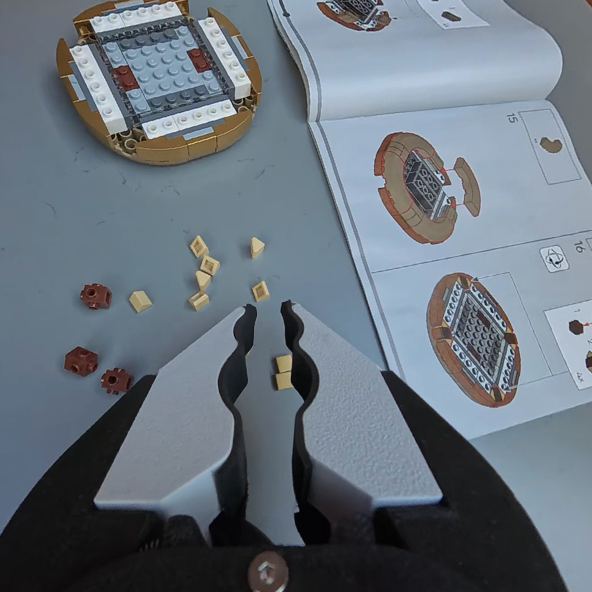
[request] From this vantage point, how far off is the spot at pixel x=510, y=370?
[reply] That's 189 mm.
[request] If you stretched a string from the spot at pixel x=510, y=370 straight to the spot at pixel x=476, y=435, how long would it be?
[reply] I get 42 mm.
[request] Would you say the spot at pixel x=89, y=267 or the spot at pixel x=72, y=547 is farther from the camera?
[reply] I'd go with the spot at pixel x=89, y=267.
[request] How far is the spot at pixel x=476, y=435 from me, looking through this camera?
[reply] Around 172 mm.
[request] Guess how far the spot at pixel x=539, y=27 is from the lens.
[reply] 268 mm from the camera.
